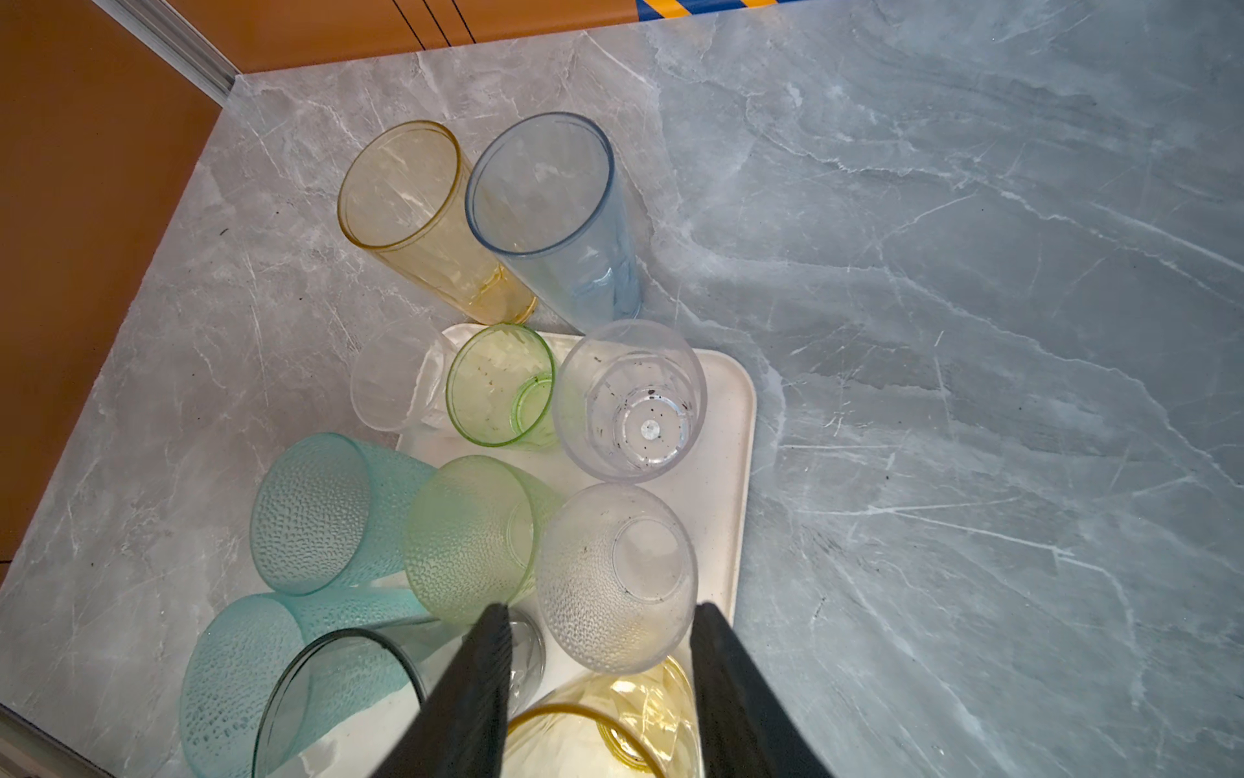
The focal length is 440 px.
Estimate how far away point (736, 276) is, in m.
0.334
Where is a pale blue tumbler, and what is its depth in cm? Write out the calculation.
Location: (339, 487)
Endpoints: (258, 494), (402, 543)
Size in the image = √((402 − 258)² + (543 − 494)²) = 152 px
Physical size ≈ 8.7 cm
Depth = focal length × physical size / size in the image = 440 × 8.7 / 152 = 25.2 cm
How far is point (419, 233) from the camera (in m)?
0.239
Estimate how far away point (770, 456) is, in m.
0.292
